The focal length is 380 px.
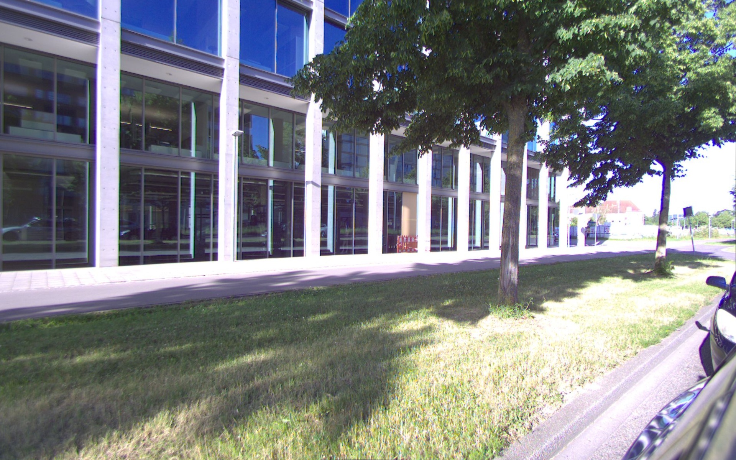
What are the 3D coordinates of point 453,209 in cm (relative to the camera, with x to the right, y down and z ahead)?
(684, -117, 2876)

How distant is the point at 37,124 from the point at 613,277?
88.7 ft

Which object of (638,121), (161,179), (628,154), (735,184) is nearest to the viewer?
(638,121)

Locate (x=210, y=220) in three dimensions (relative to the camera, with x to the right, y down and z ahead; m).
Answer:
(-6.20, -0.21, 15.41)

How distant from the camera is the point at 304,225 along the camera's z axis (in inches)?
651

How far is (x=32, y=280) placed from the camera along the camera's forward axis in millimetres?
8973

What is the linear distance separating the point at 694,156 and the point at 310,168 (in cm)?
1426

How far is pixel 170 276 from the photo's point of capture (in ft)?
32.8

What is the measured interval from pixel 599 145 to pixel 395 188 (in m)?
10.7

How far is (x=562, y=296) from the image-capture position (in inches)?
317

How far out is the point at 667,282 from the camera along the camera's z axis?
994cm

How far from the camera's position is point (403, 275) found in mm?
11628

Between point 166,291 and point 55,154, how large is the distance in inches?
309

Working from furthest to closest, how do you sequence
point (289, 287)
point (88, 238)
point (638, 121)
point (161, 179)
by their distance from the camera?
point (161, 179) > point (88, 238) > point (638, 121) > point (289, 287)

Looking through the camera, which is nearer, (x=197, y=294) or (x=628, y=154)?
(x=197, y=294)

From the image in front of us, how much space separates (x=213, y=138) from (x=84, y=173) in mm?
4612

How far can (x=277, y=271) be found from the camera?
11405 mm

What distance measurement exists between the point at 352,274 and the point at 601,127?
10533mm

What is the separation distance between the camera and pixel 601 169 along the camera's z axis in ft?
43.4

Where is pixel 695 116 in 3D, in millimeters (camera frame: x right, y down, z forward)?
(10305, -3260, 11788)

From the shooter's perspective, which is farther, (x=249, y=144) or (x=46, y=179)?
(x=249, y=144)

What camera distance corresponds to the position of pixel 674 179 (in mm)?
12881

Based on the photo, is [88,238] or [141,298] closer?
[141,298]
